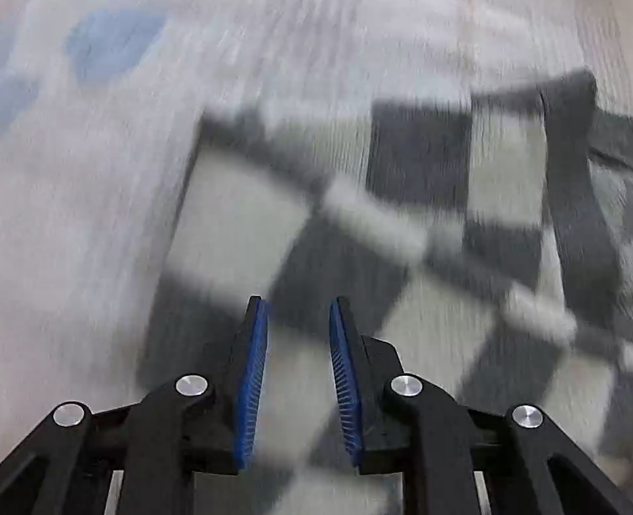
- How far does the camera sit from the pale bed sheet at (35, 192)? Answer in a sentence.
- Seen from the camera, the pale bed sheet at (35, 192) lies at a depth of 6.6 inches.
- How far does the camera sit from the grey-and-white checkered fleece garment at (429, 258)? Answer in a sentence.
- Seen from the camera, the grey-and-white checkered fleece garment at (429, 258) lies at a depth of 7.0 inches.
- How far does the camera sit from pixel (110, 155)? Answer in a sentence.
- Seen from the camera, pixel (110, 155) lies at a depth of 6.9 inches.
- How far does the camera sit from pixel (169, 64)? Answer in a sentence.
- Seen from the camera, pixel (169, 64) lies at a depth of 7.3 inches.
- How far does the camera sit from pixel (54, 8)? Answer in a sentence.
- Seen from the camera, pixel (54, 8) lies at a depth of 7.3 inches.
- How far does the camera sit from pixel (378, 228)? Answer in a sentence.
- Seen from the camera, pixel (378, 228) lies at a depth of 7.0 inches.
